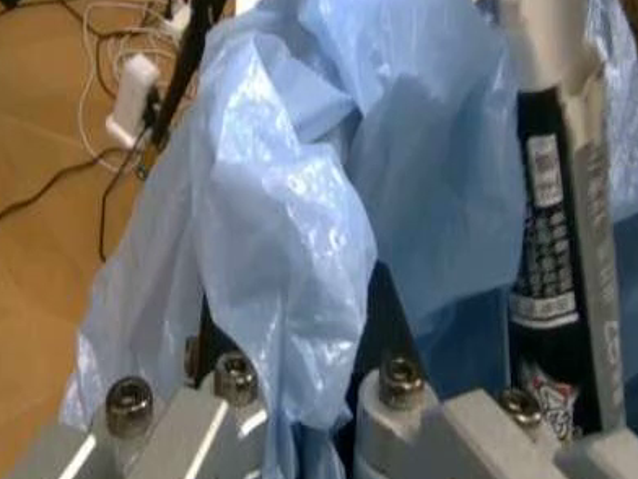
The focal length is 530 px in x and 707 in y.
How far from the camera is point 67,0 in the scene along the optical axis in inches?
58.15

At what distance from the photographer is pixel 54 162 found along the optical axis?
115.8cm

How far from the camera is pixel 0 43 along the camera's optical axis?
1.262 metres

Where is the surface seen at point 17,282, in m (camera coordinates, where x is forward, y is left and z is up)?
(0.964, 0.594, -0.064)

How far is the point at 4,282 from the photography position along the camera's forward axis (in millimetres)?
949

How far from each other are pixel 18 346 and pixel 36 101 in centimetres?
53.5

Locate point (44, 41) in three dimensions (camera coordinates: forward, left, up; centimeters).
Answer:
(134.5, 74.5, 40.5)

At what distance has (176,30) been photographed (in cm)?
163.8

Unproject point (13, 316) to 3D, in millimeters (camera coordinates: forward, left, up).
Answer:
(925, 577, -110)

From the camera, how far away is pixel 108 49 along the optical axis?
1.460 m

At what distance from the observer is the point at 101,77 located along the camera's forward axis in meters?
1.386

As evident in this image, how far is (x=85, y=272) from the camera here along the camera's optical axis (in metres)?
1.052

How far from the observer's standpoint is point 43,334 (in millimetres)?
939
